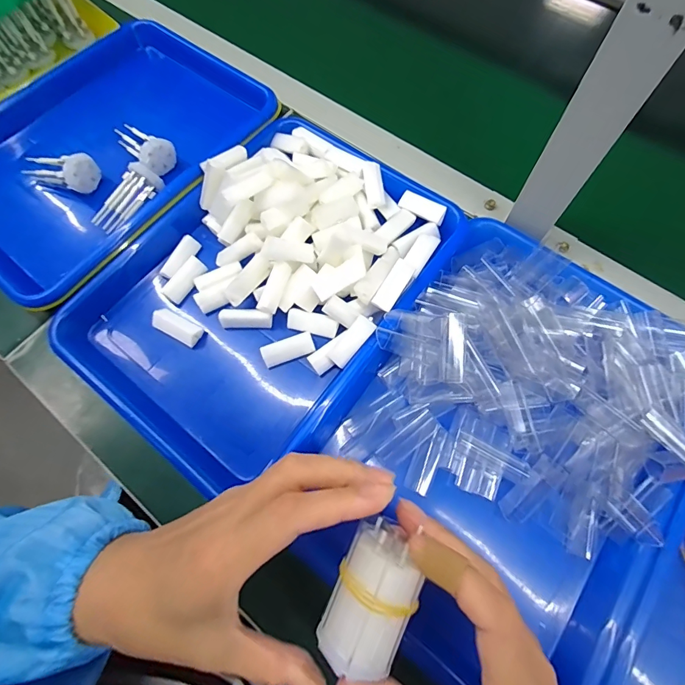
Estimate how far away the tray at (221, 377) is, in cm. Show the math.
Opposite edges: (116, 258), (290, 448)
Physical size ≈ 23.8 cm
Size in the image = √((290 − 116)² + (448 − 258)²) = 258 px
Focal length ≈ 410 px
Depth = focal length × physical size ÷ size in the image = 410 × 23.8 ÷ 258 = 37.8 cm
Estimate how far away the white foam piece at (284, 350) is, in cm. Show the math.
Opposite edges: (262, 358), (313, 341)
Physical size ≈ 4.8 cm
Size in the image = √((313 − 262)² + (358 − 341)²) = 54 px
Depth = focal length × physical size ÷ size in the image = 410 × 4.8 ÷ 54 = 36.4 cm
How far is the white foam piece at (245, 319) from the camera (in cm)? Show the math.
Opposite edges: (218, 318), (272, 318)
Physical size ≈ 5.0 cm
Size in the image = 272 − 218 = 54 px
Depth = focal length × physical size ÷ size in the image = 410 × 5.0 ÷ 54 = 38.0 cm
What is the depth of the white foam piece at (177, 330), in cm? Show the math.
Opposite edges: (153, 312), (200, 339)
Physical size ≈ 5.1 cm
Size in the image = √((200 − 153)² + (339 − 312)²) = 54 px
Depth = focal length × physical size ÷ size in the image = 410 × 5.1 ÷ 54 = 38.7 cm
